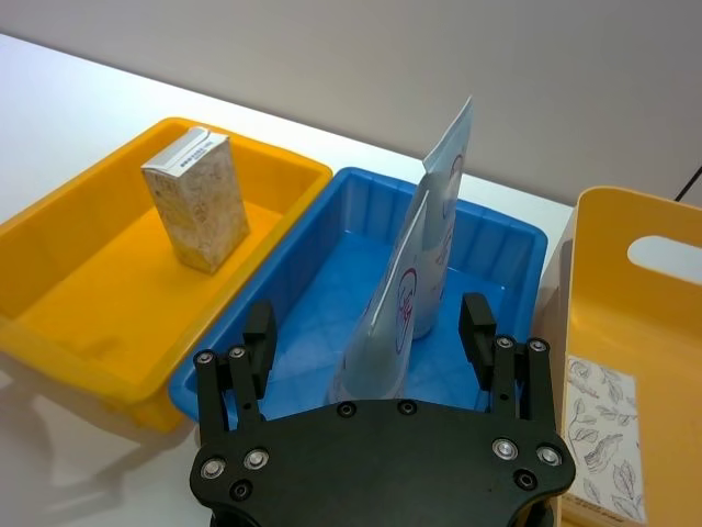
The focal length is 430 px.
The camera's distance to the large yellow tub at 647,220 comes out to 305 millimeters.
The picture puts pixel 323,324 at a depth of 345 millimeters.
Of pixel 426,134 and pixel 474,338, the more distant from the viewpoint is pixel 426,134.
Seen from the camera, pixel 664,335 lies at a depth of 359 millimeters.
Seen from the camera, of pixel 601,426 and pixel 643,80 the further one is pixel 643,80.
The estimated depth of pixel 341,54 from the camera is 480 millimeters.
